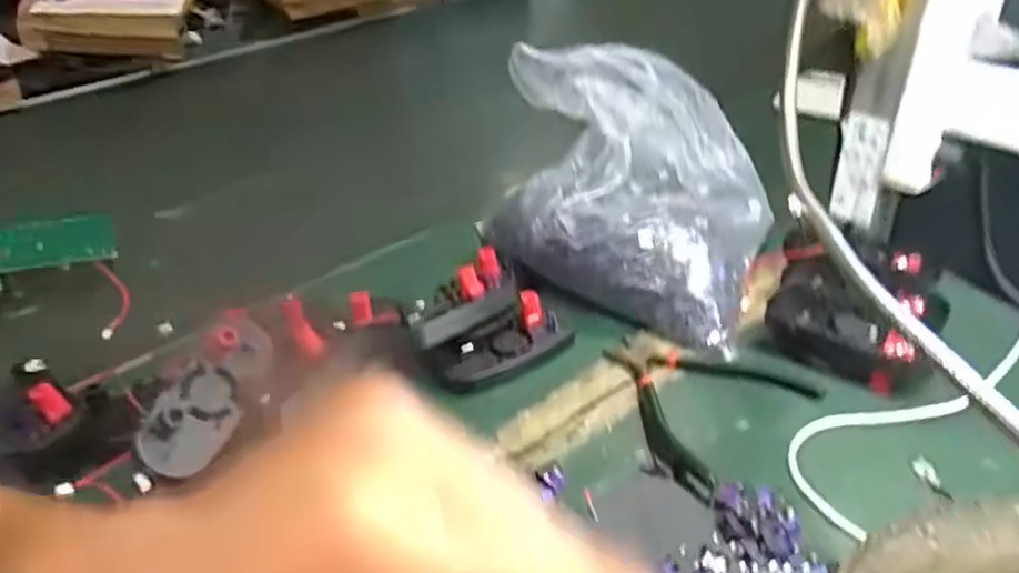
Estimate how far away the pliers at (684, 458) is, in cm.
50.3
